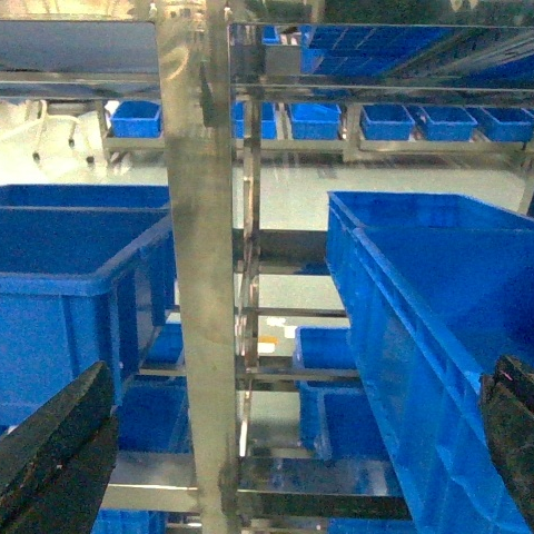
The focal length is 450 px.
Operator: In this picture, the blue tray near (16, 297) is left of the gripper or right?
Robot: Left.
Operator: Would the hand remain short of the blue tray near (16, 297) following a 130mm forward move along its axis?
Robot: Yes.
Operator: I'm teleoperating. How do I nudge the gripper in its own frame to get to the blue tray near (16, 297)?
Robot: Left 236mm; down 157mm; forward 274mm.
